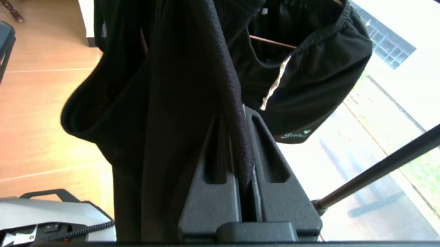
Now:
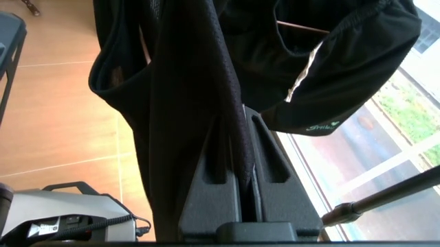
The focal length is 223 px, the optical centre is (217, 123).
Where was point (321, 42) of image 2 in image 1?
[289, 56]
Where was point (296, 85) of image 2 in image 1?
[270, 94]
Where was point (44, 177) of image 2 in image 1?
[22, 185]
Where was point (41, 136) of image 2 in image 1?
[20, 144]
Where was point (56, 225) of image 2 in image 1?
[33, 234]
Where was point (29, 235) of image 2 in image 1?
[3, 245]
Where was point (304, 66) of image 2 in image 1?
[276, 77]
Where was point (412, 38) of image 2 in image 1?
[366, 57]
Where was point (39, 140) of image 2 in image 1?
[18, 148]
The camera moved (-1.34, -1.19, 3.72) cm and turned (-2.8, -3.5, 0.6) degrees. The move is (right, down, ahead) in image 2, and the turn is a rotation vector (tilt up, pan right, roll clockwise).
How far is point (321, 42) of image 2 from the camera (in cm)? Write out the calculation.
In image 1: (289, 56)
Lens distortion: small
With the camera's turn undone = (289, 56) rotated by (2.8, 3.5, -0.6) degrees = (305, 41)
Shift in x = 305 − 321 = -16 px
Pixels from centre = 305 − 217 = 88 px
Depth = (focal length × move right − pixels from centre × move ahead) ÷ shift = (223 × (-1.34) − 88 × 3.72) ÷ (-16) = (-298.82 − 327.36) ÷ (-16) = -626.18 ÷ (-16) = 39.1 cm
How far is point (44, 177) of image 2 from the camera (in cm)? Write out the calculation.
In image 1: (22, 185)
Lens distortion: small
With the camera's turn undone = (22, 185) rotated by (2.8, 3.5, -0.6) degrees = (48, 173)
Shift in x = 48 − 44 = 4 px, too small to triangulate
Estimated depth ≈ 115.2 cm
